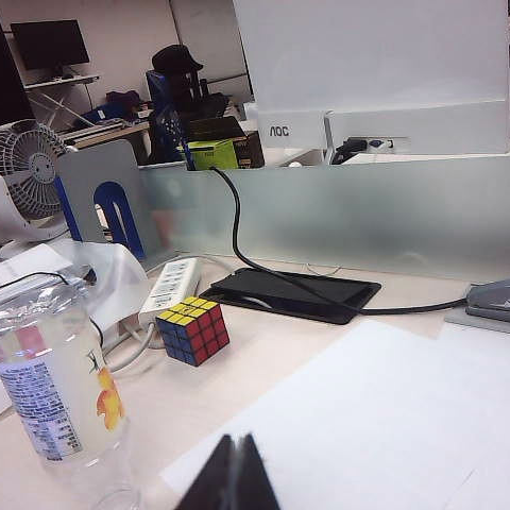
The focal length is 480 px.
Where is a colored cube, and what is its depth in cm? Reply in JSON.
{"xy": [193, 332], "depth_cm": 57.0}
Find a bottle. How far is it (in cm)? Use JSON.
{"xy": [39, 337], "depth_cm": 30.2}
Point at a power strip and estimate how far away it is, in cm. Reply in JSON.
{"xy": [176, 282], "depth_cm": 73.0}
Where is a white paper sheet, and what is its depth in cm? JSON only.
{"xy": [396, 419], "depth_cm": 43.8}
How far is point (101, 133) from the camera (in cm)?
377.1
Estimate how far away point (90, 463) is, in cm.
34.1
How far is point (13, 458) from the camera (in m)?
0.492
